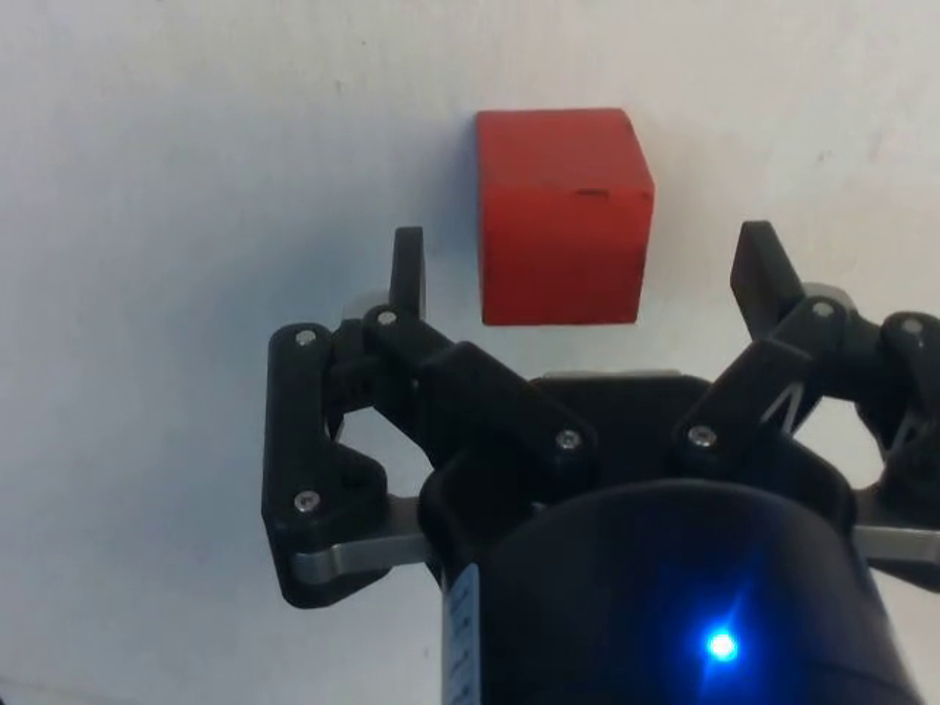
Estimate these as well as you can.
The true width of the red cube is 49 mm.
